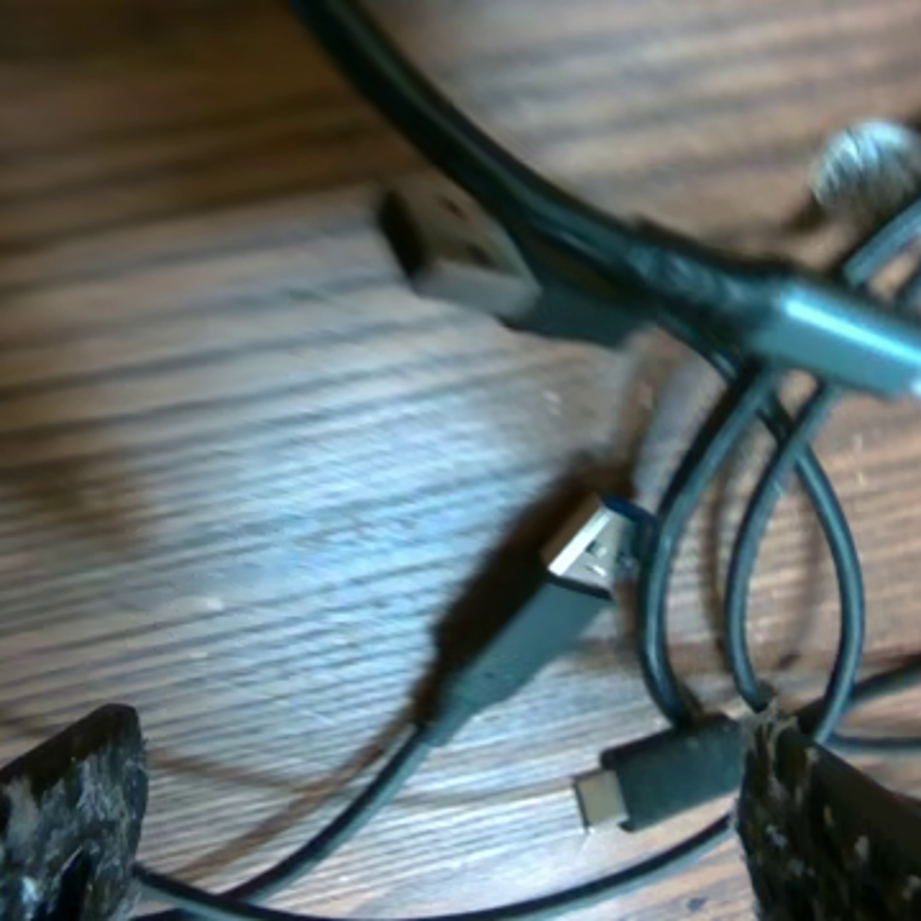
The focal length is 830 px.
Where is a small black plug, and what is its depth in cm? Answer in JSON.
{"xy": [630, 786], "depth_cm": 13.8}
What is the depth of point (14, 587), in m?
0.108
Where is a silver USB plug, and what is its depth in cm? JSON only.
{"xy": [587, 553], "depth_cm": 11.6}
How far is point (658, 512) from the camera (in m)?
0.117
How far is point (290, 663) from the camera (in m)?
0.124
